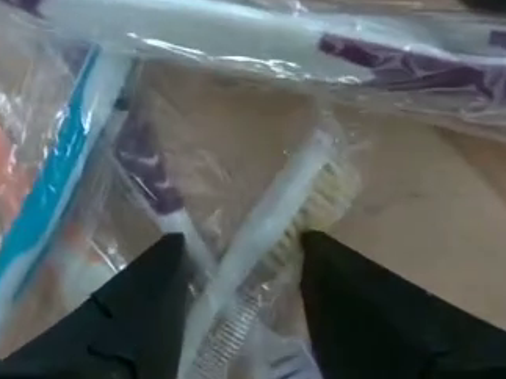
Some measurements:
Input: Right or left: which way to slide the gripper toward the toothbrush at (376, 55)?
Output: Should be right.
